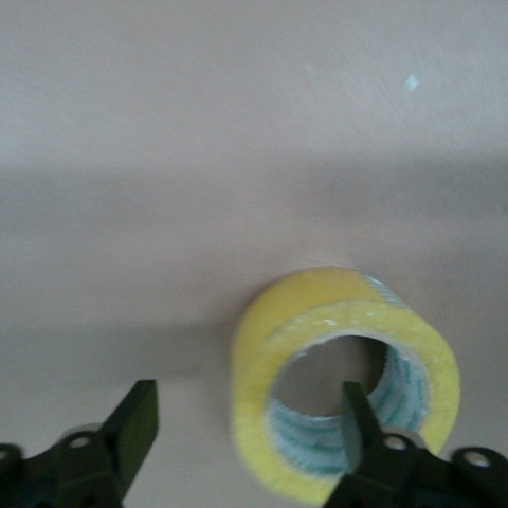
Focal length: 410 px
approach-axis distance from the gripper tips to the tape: 31 mm
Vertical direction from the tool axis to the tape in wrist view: down
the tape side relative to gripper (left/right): right
